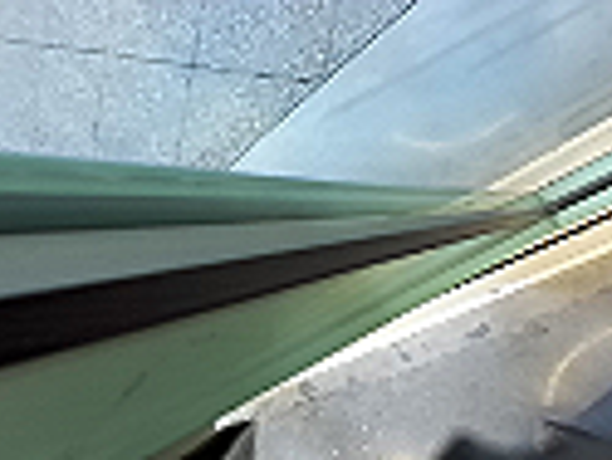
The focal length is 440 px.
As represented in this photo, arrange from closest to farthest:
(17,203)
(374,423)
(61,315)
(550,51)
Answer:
(61,315)
(17,203)
(550,51)
(374,423)

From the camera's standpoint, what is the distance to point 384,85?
1054mm

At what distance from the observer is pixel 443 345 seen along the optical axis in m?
1.09

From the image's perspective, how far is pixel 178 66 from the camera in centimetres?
128.5

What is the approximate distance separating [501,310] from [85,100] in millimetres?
1413

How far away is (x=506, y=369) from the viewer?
1.00 m

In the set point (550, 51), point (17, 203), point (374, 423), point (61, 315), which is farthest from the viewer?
point (374, 423)

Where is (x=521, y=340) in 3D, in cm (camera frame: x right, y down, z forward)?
(49.0, 25.1, 97.5)

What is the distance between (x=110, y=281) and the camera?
140 millimetres

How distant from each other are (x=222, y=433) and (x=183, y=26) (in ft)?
4.20

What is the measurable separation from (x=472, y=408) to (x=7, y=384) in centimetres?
112.3

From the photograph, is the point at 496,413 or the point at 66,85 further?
the point at 66,85

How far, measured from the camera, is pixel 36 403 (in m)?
0.14

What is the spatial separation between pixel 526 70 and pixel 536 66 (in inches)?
0.79

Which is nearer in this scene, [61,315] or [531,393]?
[61,315]

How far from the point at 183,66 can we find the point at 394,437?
1.19m

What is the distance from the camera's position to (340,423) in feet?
4.25

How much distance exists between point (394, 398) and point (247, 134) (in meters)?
0.83

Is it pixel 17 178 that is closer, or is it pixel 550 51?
pixel 17 178

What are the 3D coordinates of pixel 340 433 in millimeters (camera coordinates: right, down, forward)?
(102, 599, 1296)

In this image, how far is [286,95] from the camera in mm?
1174

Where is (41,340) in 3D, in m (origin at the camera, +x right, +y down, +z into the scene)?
(-0.069, 0.029, 0.121)

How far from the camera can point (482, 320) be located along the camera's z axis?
1025 mm
